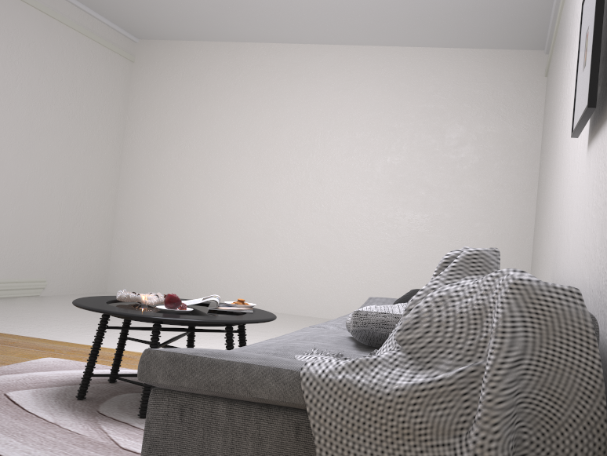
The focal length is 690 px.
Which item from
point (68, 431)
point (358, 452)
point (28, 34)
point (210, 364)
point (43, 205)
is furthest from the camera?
point (43, 205)

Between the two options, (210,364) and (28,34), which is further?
(28,34)

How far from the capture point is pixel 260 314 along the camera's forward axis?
11.0 ft

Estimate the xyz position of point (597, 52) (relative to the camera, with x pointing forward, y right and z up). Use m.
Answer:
(2.28, 0.99, 0.59)

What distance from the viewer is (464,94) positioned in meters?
7.74

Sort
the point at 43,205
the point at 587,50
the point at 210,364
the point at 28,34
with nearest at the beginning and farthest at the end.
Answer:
1. the point at 210,364
2. the point at 587,50
3. the point at 28,34
4. the point at 43,205

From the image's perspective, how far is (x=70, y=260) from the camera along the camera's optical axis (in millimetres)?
8079

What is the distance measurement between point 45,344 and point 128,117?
4.87m

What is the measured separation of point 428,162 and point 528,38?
67.0 inches

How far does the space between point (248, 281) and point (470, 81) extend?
3469mm

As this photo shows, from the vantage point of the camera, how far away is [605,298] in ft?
6.53

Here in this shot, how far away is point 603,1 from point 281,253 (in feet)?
20.3

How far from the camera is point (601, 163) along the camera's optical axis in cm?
234

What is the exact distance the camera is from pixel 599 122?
8.15ft

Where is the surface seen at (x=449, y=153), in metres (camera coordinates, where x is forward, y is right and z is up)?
(7.75, 1.65, 0.84)

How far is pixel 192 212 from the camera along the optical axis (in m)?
8.59

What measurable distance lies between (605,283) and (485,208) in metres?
5.70

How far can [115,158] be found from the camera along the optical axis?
28.7 ft

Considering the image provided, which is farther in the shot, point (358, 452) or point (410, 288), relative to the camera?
point (410, 288)

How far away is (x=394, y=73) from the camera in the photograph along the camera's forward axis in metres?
7.98

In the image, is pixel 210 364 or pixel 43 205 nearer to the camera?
pixel 210 364

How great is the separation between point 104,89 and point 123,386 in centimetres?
565

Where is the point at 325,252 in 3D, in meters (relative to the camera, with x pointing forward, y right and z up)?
(8.09, 0.26, -0.28)
